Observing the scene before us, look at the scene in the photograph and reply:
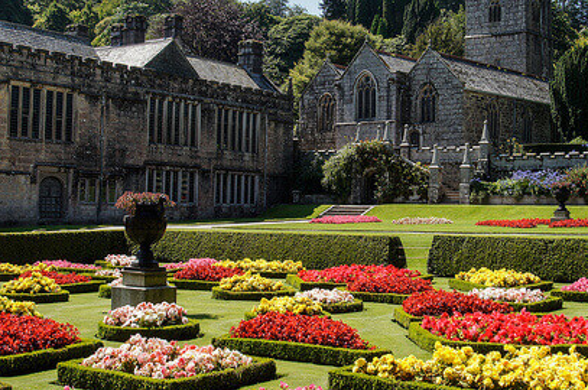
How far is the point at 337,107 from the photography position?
6000cm

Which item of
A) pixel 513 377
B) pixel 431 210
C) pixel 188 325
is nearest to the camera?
pixel 513 377

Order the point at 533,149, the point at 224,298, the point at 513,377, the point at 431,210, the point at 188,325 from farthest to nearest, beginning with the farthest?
the point at 533,149
the point at 431,210
the point at 224,298
the point at 188,325
the point at 513,377

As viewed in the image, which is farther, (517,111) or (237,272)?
(517,111)

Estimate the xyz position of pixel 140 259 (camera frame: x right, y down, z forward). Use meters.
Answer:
(-2.78, 1.17, 13.64)

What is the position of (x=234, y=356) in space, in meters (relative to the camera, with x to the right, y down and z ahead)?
(-0.72, 1.98, 9.21)

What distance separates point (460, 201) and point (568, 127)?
62.6ft

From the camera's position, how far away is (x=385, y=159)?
46197mm

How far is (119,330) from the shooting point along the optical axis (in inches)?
450

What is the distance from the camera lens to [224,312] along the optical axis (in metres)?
14.4

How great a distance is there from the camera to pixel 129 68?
39383mm

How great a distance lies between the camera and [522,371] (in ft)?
25.0

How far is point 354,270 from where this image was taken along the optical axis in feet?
59.1

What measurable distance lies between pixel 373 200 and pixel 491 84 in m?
18.2

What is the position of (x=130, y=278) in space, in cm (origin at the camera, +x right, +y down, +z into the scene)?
(-294, 150, 1356)

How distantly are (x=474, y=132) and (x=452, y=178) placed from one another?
1154cm

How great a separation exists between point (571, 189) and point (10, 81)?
28116 millimetres

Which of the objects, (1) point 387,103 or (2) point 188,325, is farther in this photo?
(1) point 387,103

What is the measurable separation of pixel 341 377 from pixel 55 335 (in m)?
4.14

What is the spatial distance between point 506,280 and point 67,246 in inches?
534

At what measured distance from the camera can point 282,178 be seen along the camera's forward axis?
4984cm

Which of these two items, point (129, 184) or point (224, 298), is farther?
point (129, 184)

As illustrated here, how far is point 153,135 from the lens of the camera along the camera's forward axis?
4108 cm
